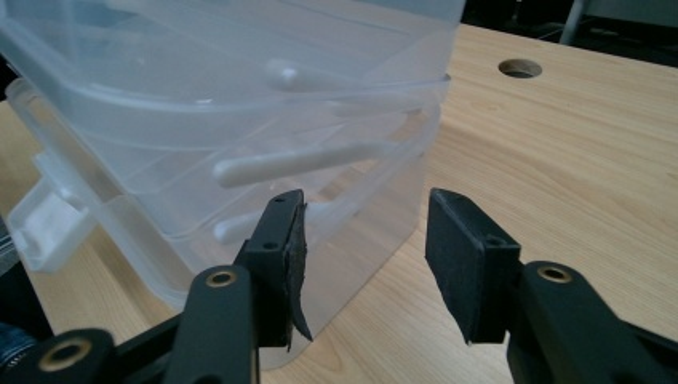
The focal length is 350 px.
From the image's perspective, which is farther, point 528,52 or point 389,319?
point 528,52

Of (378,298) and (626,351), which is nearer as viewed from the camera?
(626,351)

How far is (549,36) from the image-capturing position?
65.35 inches

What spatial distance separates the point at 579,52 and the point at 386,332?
1.425 ft

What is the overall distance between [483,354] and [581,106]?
29.1cm

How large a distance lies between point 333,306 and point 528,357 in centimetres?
16.7

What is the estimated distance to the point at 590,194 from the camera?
277 mm

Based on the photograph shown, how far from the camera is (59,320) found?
252mm

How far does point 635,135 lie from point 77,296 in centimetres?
49.6

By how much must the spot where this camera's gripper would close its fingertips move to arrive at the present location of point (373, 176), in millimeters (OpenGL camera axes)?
(10, 17, -68)

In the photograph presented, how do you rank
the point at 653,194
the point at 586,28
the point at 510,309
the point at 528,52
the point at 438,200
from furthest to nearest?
the point at 586,28
the point at 528,52
the point at 653,194
the point at 438,200
the point at 510,309

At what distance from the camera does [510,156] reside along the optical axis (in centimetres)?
31.8

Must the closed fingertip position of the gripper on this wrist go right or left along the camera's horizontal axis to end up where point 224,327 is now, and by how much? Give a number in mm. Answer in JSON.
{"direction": "left", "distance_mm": 27}

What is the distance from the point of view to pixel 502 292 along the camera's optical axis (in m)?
0.07

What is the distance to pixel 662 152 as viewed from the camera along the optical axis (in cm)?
30.0

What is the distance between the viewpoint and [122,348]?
6.1cm

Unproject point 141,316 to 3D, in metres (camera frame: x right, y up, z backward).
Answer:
(-0.140, -0.088, -0.246)

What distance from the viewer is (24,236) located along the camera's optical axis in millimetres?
214

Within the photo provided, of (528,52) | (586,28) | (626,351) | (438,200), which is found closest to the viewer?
(626,351)

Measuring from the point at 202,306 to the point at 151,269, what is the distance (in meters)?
0.14

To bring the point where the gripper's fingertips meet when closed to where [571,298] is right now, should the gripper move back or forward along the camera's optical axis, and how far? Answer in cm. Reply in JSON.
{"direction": "back", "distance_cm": 5.1}

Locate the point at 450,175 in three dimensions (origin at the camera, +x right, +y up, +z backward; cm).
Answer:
(10.0, 1.6, -30.9)

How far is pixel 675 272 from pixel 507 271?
0.24 m

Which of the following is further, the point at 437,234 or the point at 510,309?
the point at 437,234

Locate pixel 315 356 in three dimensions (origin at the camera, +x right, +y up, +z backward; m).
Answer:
(-0.013, -0.101, -0.215)

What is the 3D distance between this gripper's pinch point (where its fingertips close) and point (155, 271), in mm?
127

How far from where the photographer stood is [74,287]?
0.884ft
